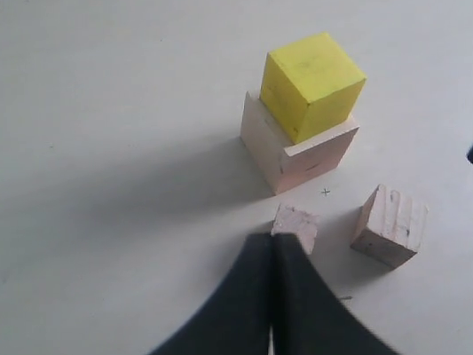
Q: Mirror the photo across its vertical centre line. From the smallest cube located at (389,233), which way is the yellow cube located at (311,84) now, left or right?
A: Right.
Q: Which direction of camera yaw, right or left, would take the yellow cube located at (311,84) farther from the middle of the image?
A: Left.
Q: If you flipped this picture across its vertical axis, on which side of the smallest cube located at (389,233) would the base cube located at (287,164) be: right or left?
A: Right.
